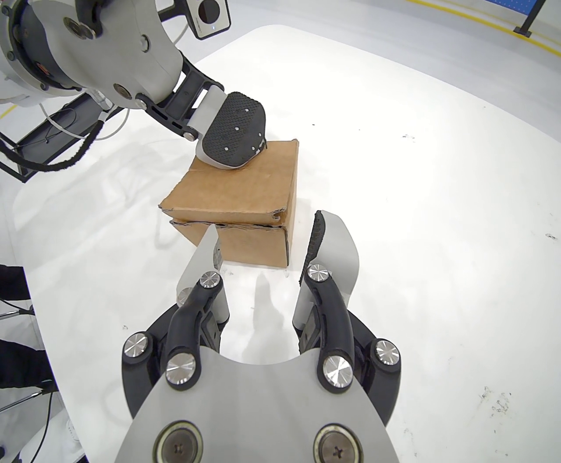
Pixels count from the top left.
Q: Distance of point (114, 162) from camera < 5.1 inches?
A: no
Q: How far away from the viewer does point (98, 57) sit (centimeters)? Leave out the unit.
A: 10.6
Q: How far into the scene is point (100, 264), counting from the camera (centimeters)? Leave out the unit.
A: 22.7
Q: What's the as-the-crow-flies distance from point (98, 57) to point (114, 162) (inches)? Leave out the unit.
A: 8.9
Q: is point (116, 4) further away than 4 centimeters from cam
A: yes
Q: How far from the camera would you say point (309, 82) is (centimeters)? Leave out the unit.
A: 31.2
